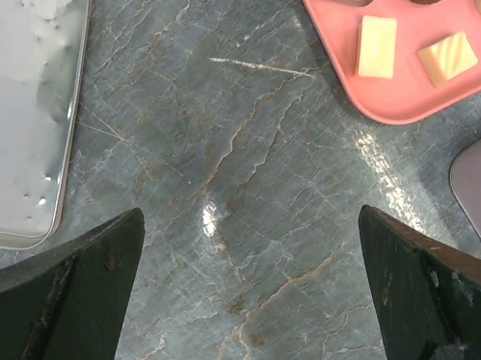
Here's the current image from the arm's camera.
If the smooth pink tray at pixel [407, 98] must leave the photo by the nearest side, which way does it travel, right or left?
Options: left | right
right
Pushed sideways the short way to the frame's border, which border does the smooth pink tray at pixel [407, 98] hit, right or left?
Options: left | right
right
